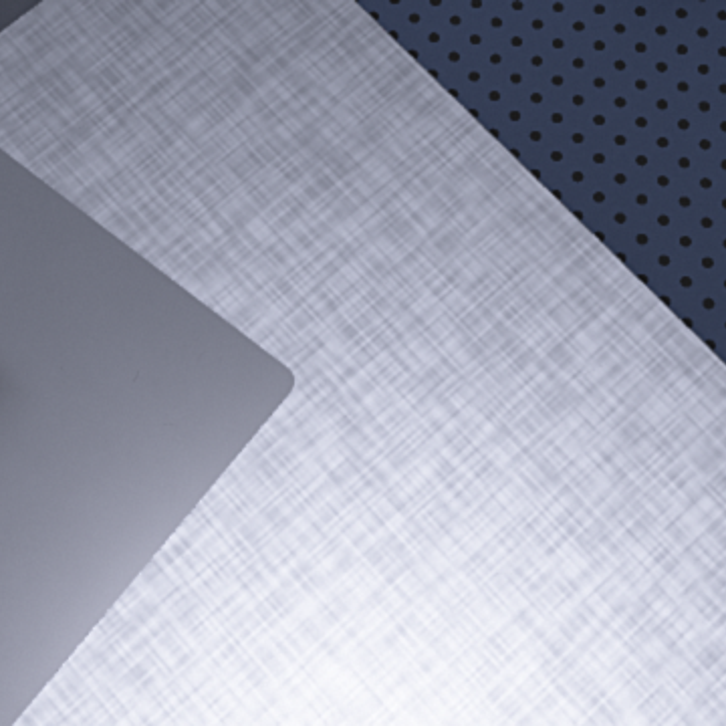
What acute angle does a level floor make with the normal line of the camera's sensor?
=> 73 degrees
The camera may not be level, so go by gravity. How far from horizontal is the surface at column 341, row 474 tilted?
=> 0 degrees
